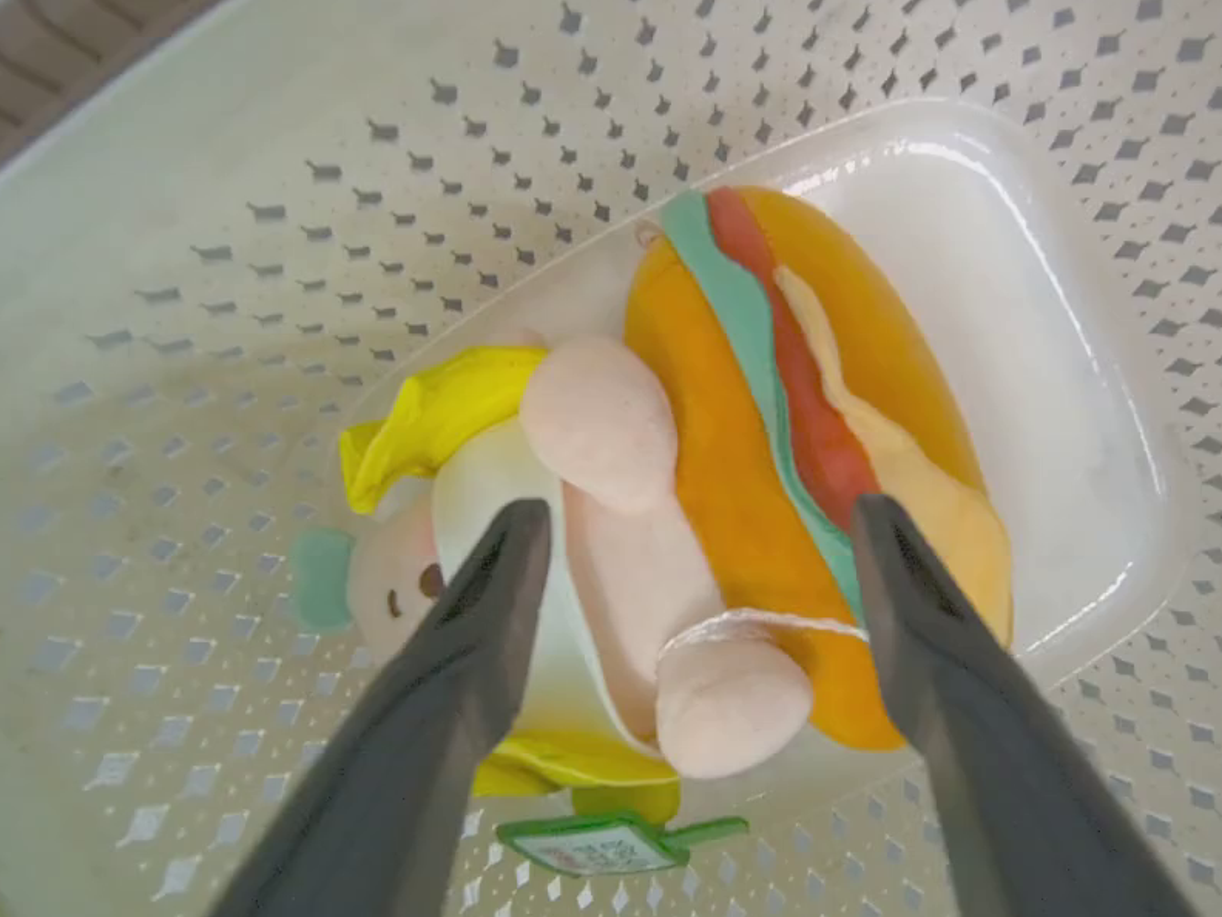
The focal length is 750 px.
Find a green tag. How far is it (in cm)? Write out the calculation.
Location: (613, 843)
Endpoints: (520, 852), (746, 830)
Size in the image = √((746 − 520)² + (852 − 830)²) = 227 px
Actual size ≈ 5.9 cm
Distance = focal length × actual size ÷ size in the image = 750 × 5.9 ÷ 227 = 19.5 cm
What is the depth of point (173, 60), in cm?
9.3
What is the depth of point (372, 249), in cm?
15.9
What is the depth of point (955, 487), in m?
0.157
